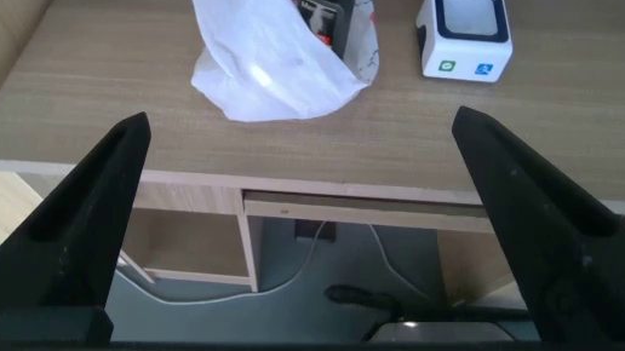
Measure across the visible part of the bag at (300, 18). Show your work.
Physical size ≈ 21.4 cm
Endpoints: (196, 18), (372, 18)
Size in the image = 372 - 196 = 176 px
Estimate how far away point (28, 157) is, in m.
0.437
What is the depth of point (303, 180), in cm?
41.9
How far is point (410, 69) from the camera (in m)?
0.510
